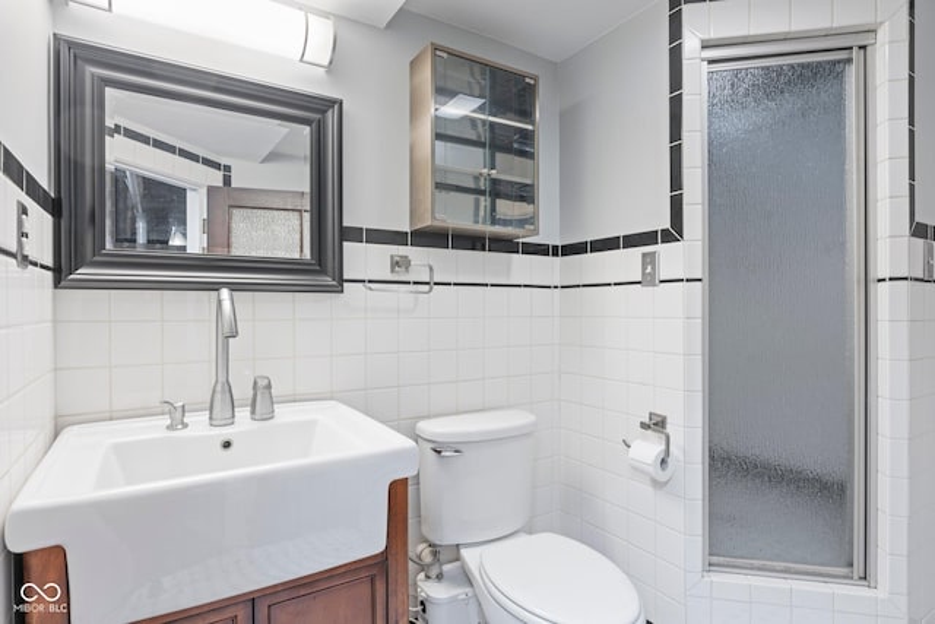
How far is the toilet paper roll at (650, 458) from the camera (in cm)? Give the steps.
Edge pixels: (629, 461), (672, 461)
Physical size ≈ 14.6 cm
Size in pixels = 672 − 629 = 43 px
Focal length ≈ 490 px
Depth = focal length × physical size / size in pixels = 490 × 14.6 / 43 = 166.4 cm
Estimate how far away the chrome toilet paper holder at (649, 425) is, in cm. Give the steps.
Edge pixels: (660, 413), (661, 462)
Physical size ≈ 16.8 cm
Size in pixels = √((661 − 660)² + (462 − 413)²) = 49 px
Depth = focal length × physical size / size in pixels = 490 × 16.8 / 49 = 168.0 cm
